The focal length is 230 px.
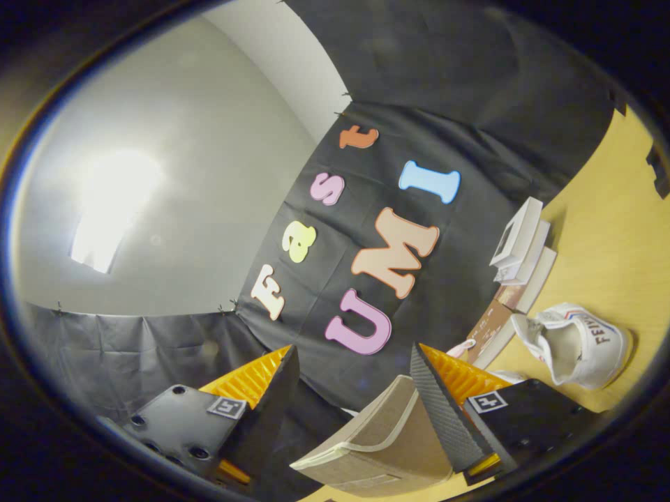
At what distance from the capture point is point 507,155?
708 millimetres

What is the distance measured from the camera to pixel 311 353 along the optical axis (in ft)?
3.456

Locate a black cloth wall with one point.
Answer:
(461,84)

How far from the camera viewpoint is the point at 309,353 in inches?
41.68

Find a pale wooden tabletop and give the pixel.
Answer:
(622, 230)

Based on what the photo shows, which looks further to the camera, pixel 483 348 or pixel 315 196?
pixel 315 196

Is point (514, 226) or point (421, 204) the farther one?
point (421, 204)

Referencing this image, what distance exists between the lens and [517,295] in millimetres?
402

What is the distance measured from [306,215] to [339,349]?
828mm

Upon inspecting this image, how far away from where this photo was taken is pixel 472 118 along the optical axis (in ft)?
2.320

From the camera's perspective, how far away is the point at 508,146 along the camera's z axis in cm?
68.2

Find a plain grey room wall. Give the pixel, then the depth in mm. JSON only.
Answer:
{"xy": [183, 139], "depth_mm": 1215}

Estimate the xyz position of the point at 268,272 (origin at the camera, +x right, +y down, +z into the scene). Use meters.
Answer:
(-0.398, 0.146, 1.317)

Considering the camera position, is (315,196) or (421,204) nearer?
(421,204)

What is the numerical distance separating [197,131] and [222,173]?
0.487m

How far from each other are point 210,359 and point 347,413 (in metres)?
0.793

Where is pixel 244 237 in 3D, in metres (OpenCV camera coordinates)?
(-0.798, -0.142, 1.907)

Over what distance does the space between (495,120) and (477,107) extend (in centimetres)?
9.9

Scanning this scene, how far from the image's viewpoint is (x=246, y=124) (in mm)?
1482

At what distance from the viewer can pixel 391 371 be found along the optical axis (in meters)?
0.857
